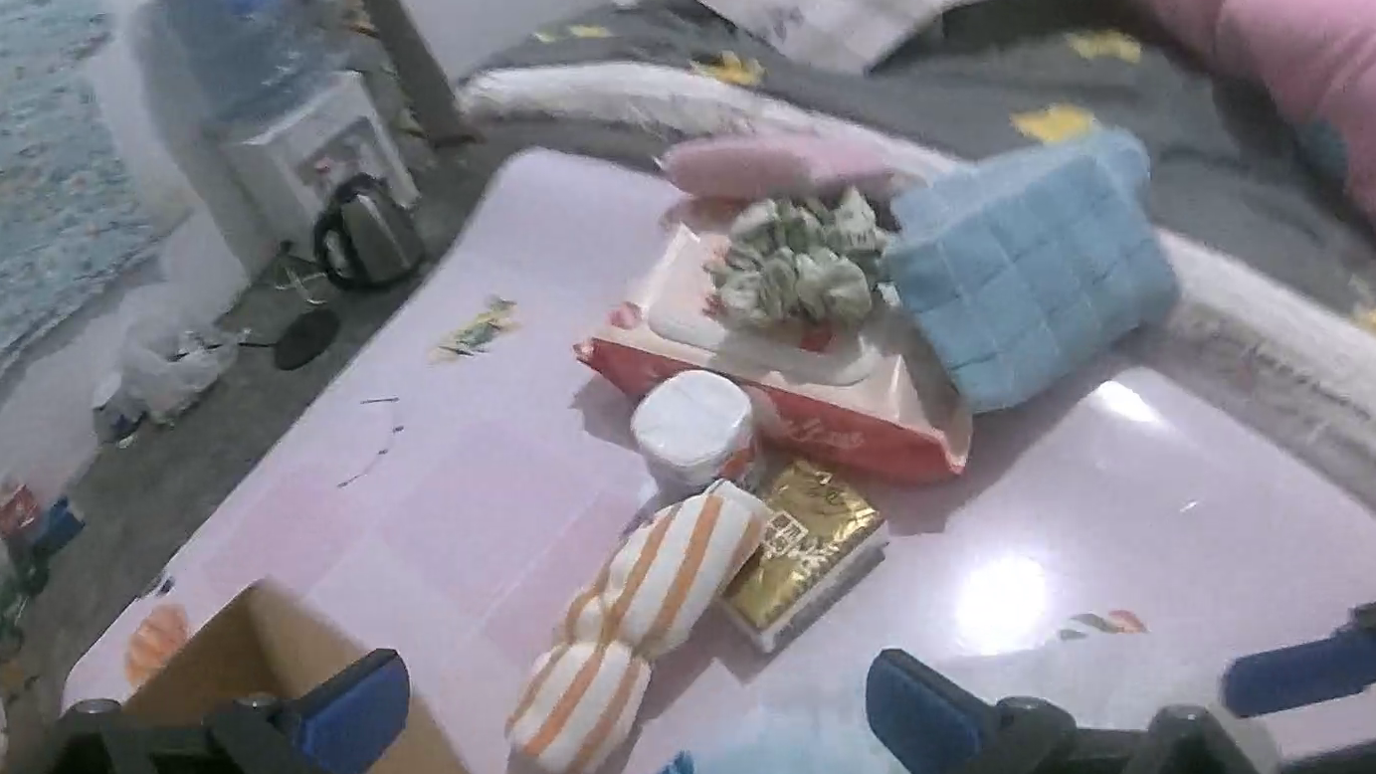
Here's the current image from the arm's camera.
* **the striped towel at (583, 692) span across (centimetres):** 4.0
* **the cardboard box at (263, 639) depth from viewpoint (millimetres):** 231
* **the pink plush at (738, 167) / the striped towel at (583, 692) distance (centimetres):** 25.4
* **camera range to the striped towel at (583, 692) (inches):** 10.4
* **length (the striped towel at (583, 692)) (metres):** 0.127
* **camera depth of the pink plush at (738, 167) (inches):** 13.4
